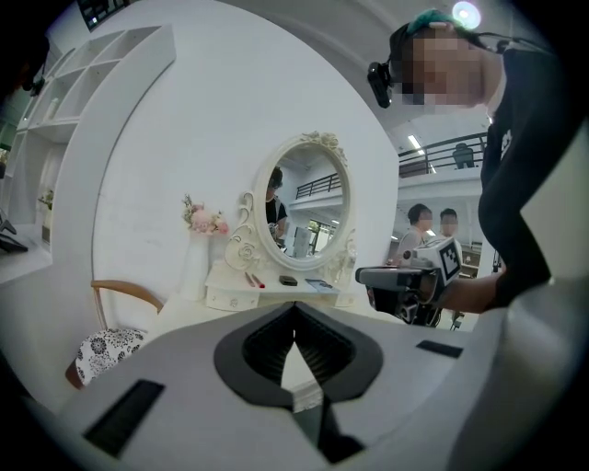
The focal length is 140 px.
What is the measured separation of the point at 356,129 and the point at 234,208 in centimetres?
95.9

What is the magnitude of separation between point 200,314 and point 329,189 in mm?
800

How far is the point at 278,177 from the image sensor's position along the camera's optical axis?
0.60 meters

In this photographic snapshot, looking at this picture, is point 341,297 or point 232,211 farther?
point 341,297

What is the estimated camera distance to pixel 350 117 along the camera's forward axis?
75.7 centimetres

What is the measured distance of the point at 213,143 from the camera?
1.599ft

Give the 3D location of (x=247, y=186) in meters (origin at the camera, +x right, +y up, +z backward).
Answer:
(-0.197, 0.203, -0.549)

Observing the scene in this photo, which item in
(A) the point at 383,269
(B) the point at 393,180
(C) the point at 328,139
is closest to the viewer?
(A) the point at 383,269

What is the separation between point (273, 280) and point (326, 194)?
51.9 cm

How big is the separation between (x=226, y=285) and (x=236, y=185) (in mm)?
390

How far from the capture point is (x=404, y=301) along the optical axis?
19.7cm

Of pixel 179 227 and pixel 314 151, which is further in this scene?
pixel 314 151

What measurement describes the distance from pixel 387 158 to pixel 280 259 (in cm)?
122.9

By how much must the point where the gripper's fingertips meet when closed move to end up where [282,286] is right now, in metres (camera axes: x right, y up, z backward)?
(-0.055, -0.152, -0.417)

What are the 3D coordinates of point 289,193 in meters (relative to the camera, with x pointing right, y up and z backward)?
(-0.022, 0.195, -0.643)

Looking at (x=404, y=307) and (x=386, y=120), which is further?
(x=386, y=120)

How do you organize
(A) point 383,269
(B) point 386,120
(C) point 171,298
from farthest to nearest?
(B) point 386,120, (C) point 171,298, (A) point 383,269

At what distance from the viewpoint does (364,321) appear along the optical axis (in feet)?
0.21

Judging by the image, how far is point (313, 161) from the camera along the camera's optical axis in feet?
2.24

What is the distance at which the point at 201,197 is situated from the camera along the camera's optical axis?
0.49 m

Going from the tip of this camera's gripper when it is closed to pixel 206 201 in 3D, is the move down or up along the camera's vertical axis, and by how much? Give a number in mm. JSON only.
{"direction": "up", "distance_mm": 190}

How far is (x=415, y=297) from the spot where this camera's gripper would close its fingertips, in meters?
0.22

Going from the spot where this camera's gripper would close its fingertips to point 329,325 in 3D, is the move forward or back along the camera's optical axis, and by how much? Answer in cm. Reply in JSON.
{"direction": "back", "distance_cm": 4.3}

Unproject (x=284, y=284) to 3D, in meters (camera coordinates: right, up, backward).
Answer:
(-0.038, -0.205, -0.547)

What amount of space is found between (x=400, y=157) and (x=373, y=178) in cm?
368.8

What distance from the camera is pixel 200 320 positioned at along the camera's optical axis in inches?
12.51

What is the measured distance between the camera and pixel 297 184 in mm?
660
